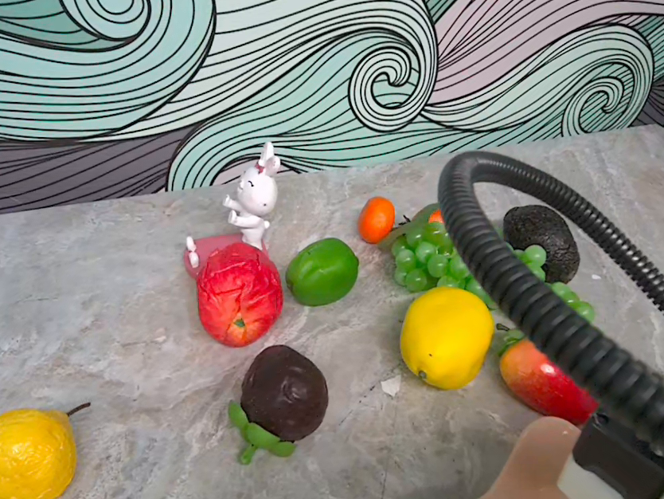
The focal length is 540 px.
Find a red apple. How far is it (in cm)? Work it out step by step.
Pixel: (240, 295)
Endpoints: (197, 298), (281, 290)
Span in the image = √((281 - 197)² + (298 - 290)²) = 84 px
True span ≈ 6.3 cm
Distance from the camera = focal length × true span / span in the image = 540 × 6.3 / 84 = 40.5 cm
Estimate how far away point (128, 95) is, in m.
0.561
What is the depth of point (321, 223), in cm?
56.7
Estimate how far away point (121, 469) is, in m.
0.354
